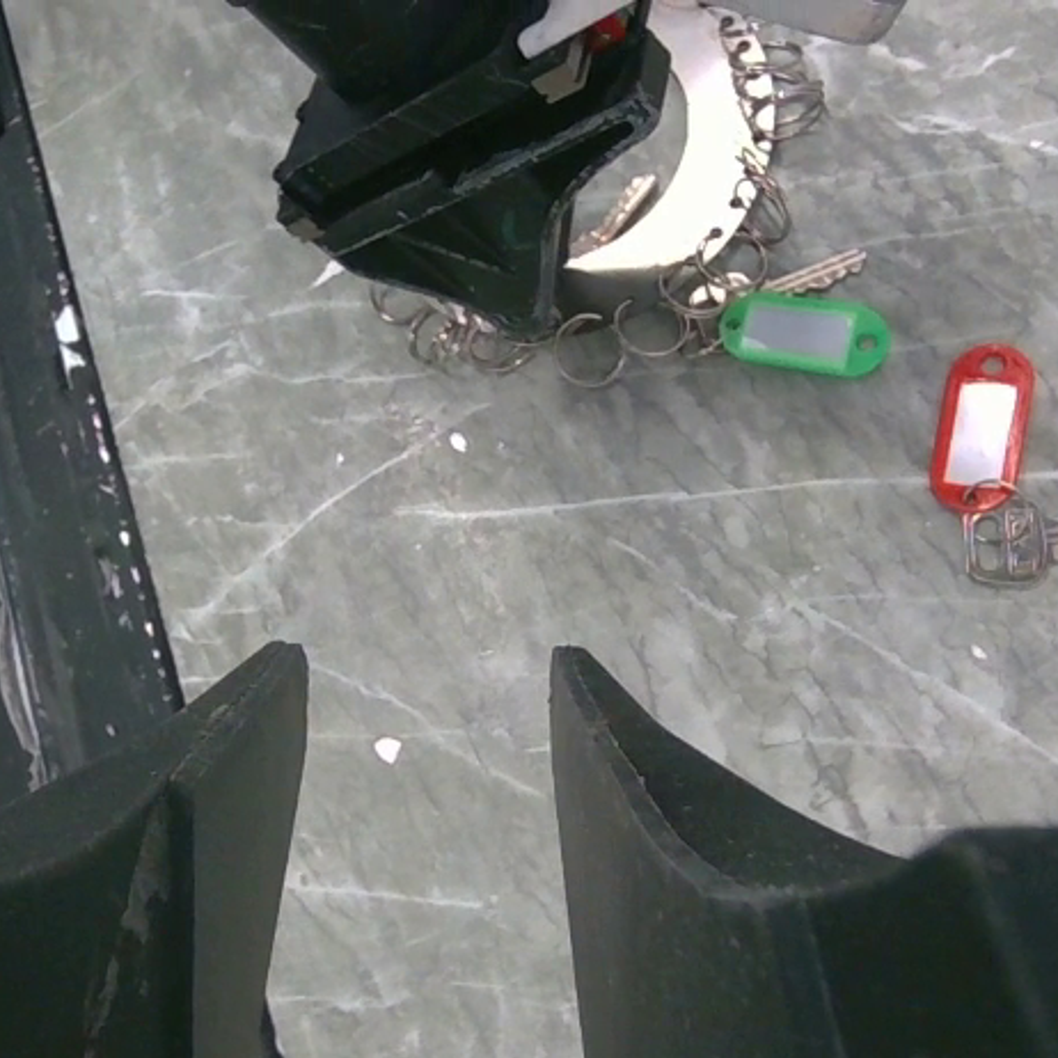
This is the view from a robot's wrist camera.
Toward the small key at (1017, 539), the red tag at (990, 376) must move in the image in this vertical direction: down.
With the camera unmoved, the horizontal direction the red tag must move in to be centred is left.
